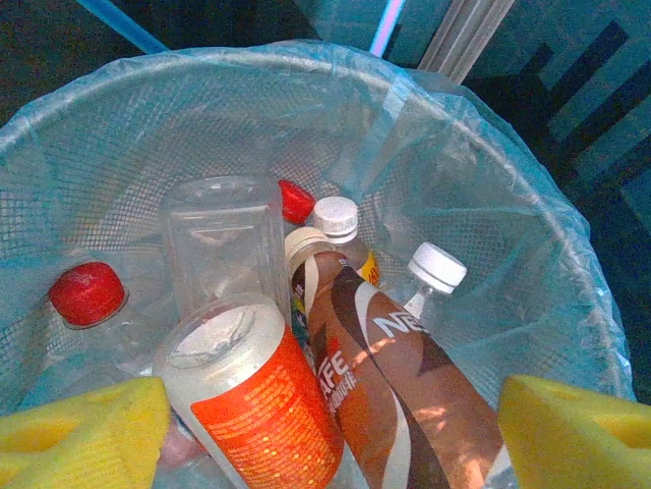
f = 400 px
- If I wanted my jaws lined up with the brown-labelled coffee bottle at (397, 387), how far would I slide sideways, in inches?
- Right by 0.9 inches
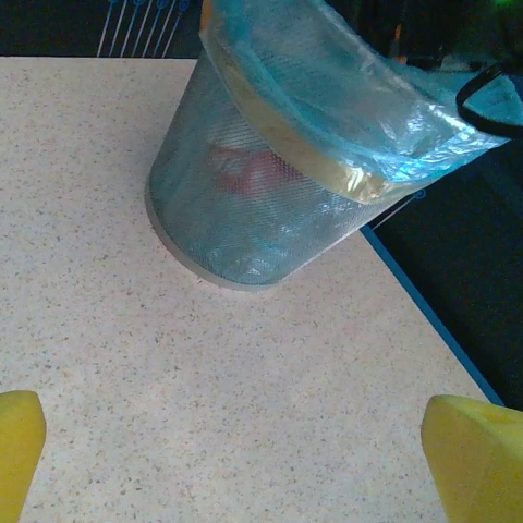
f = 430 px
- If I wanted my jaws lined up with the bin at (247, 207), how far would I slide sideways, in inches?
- Right by 0.5 inches
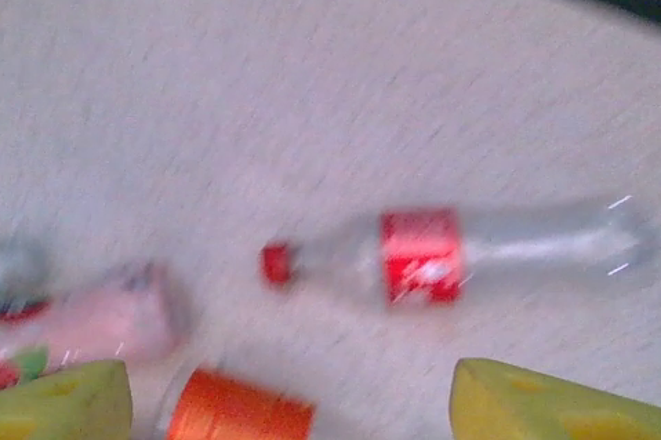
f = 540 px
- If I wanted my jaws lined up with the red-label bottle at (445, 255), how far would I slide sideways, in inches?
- Right by 3.8 inches
